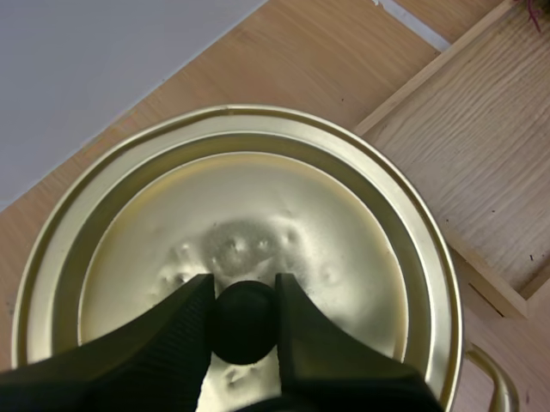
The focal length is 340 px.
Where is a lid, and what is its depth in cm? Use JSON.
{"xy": [237, 193], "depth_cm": 14.6}
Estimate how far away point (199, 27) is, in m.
0.29
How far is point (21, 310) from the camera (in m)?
0.13
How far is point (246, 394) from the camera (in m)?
0.13
